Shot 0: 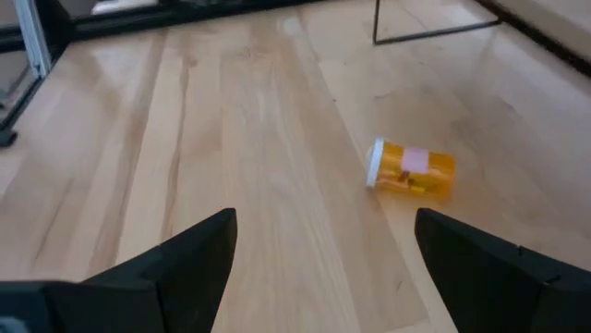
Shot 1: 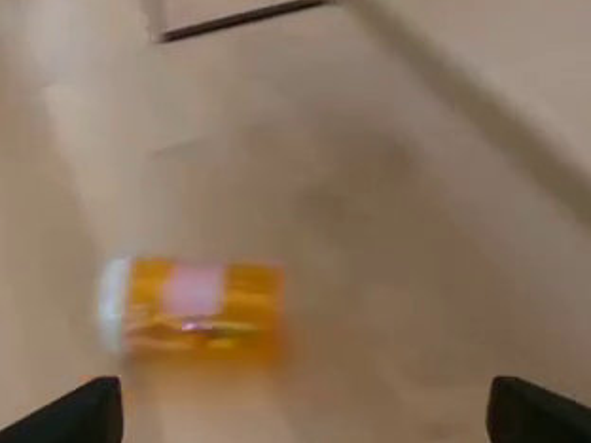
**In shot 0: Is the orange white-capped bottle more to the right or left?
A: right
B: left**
A

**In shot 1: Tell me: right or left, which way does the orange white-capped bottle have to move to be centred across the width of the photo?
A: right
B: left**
A

